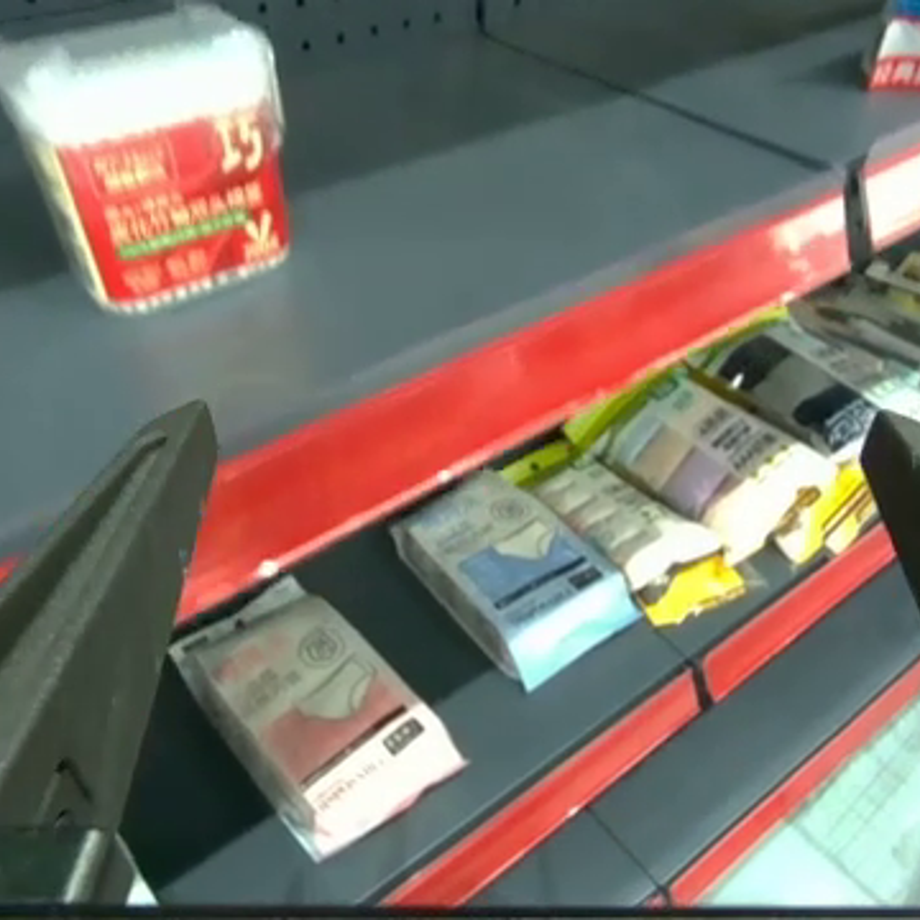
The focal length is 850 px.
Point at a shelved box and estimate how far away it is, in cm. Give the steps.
Pixel: (152, 149)
Opposite edges: (39, 183), (282, 135)
Span in the image = sqrt((282 - 39)^2 + (183 - 135)^2) = 248 px
Physical span ≈ 8.9 cm
Depth = focal length * physical span / span in the image = 850 * 8.9 / 248 = 30.5 cm
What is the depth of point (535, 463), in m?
0.887
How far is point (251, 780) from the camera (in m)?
0.659
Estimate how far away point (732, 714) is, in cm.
110.1
